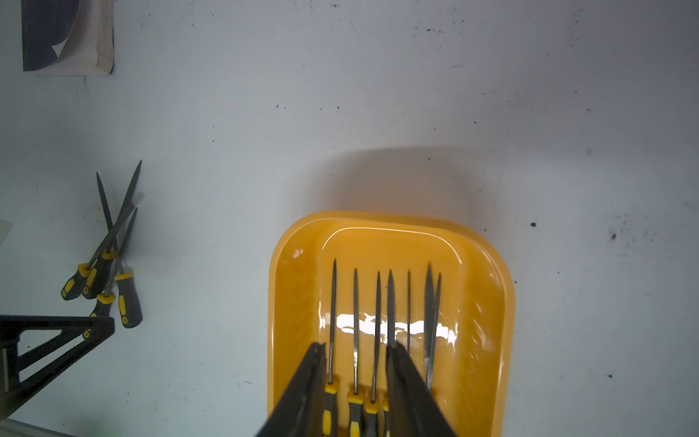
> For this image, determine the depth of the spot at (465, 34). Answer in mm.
200mm.
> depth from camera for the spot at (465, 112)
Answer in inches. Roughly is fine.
8in.
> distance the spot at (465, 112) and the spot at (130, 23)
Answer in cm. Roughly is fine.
36cm.
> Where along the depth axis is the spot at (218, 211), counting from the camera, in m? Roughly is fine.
0.26m.
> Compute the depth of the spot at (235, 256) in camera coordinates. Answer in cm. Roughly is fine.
26cm.
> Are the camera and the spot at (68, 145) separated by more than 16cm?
Yes.
